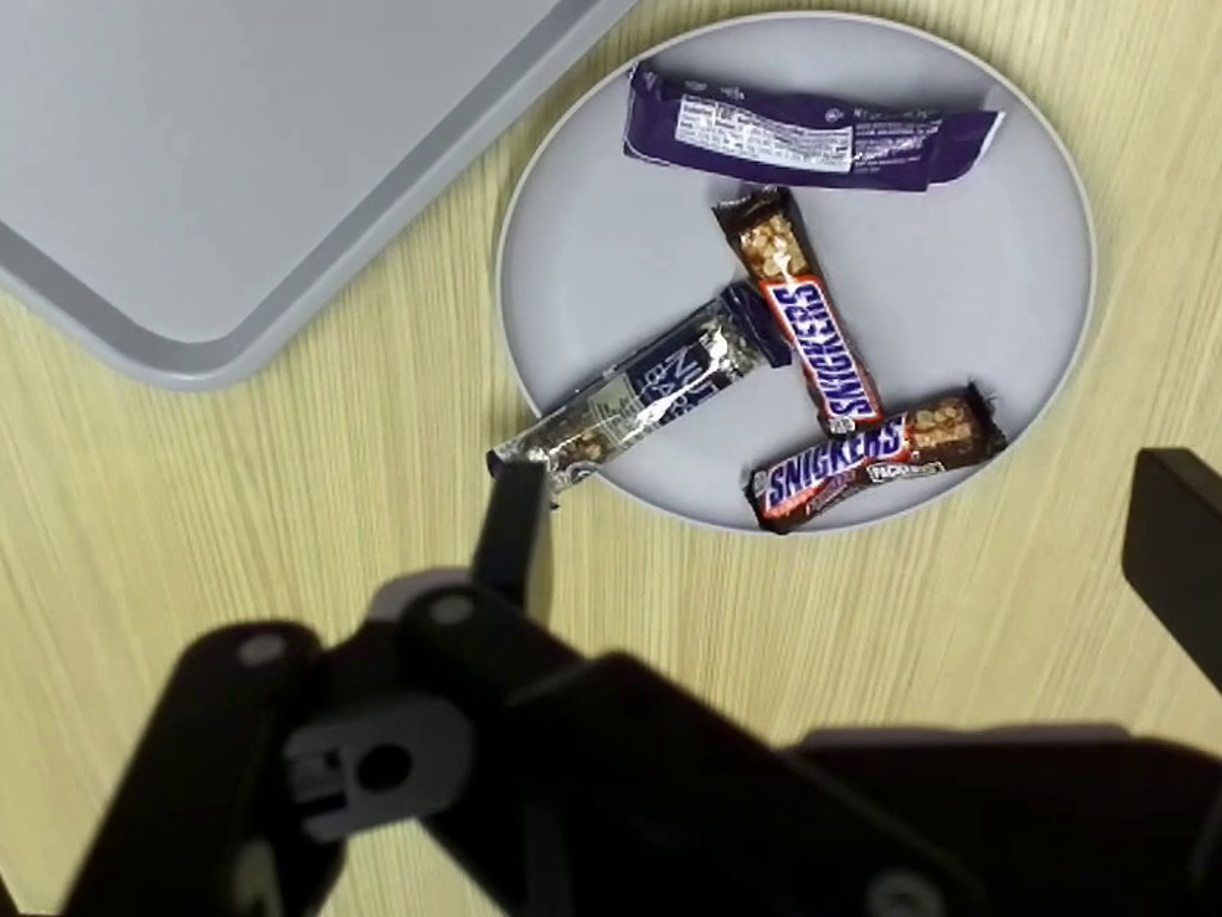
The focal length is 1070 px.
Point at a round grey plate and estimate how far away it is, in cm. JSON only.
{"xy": [958, 260], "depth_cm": 47.8}
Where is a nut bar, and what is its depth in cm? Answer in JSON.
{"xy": [763, 224], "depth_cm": 44.8}
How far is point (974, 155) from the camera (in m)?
0.436
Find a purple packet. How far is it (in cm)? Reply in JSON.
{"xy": [776, 140], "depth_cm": 42.3}
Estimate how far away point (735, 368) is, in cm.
49.1
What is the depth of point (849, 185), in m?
0.437
